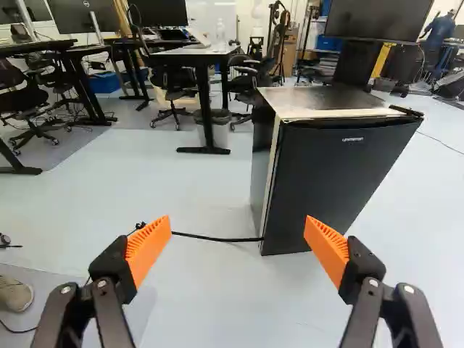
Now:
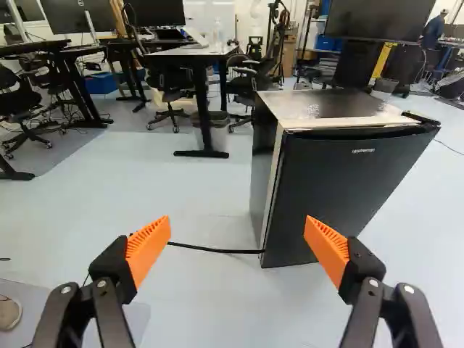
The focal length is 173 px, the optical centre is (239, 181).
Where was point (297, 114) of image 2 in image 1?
[294, 106]
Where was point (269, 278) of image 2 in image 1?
[268, 266]
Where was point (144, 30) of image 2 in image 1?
[147, 30]
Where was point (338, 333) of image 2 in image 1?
[332, 314]
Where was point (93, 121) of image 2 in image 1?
[97, 119]
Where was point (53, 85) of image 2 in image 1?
[59, 83]
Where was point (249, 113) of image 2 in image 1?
[249, 111]
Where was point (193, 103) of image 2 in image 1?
[196, 101]
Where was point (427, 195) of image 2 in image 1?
[422, 190]
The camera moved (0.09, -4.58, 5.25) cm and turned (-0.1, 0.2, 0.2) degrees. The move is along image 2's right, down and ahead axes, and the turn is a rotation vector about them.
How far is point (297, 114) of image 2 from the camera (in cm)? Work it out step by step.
Same point in image 1: (294, 106)
Lens distortion: small
Corrected for the turn = (294, 106) rotated by (0.1, -0.2, -0.2) degrees = (293, 106)
Shift in y = 106 − 114 = -8 px, too small to triangulate
Estimated depth ≈ 53.0 cm
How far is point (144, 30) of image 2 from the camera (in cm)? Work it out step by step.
Same point in image 1: (147, 30)
Lens distortion: too large to triangulate
Estimated depth ≈ 181.4 cm
